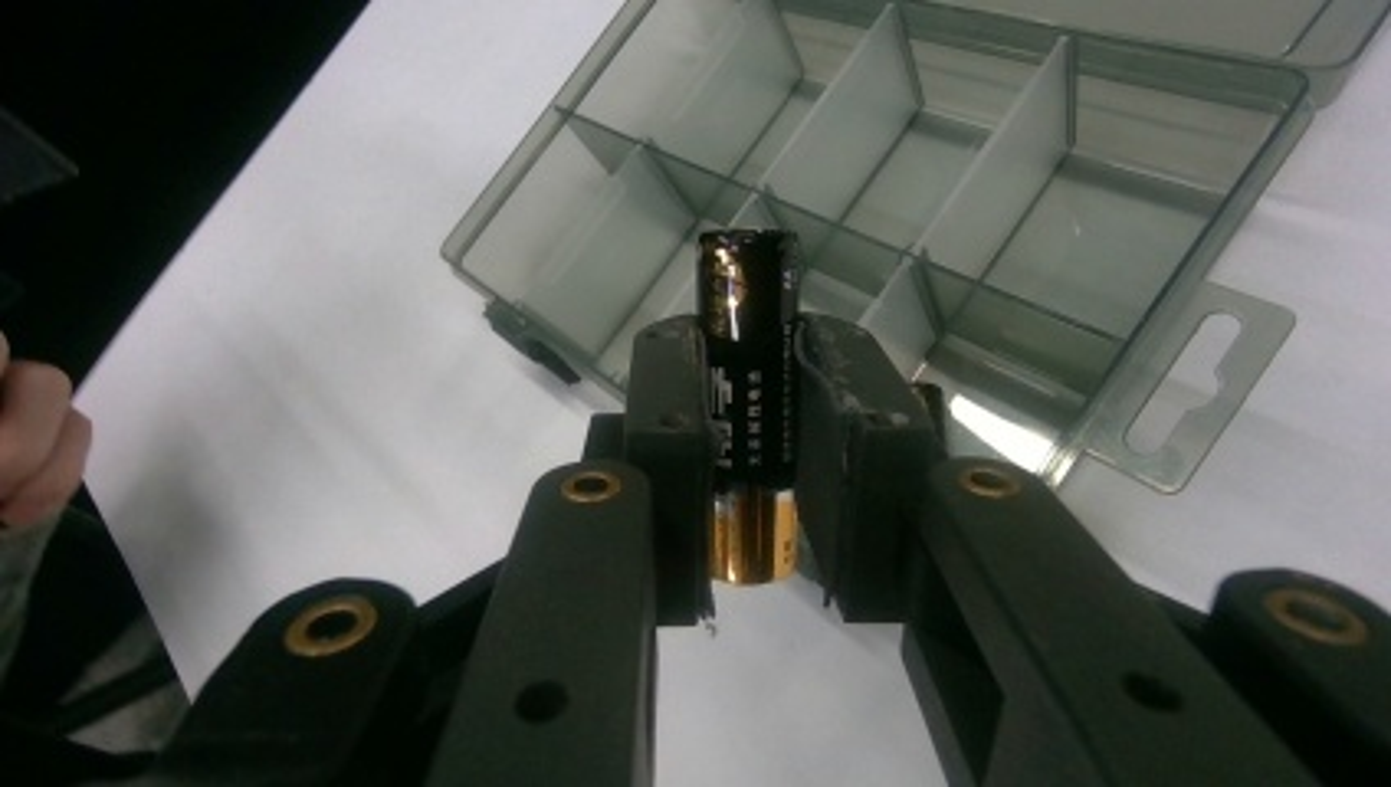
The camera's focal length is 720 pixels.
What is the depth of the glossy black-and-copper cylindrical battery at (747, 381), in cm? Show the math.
Physical span ≈ 4.5 cm
Opposite edges: (747, 231), (747, 582)
Span in pixels = 582 − 231 = 351 px
Depth = focal length × physical span / span in pixels = 720 × 4.5 / 351 = 9.2 cm
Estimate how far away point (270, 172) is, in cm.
41.3
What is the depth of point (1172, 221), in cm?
17.8
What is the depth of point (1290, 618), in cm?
5.8
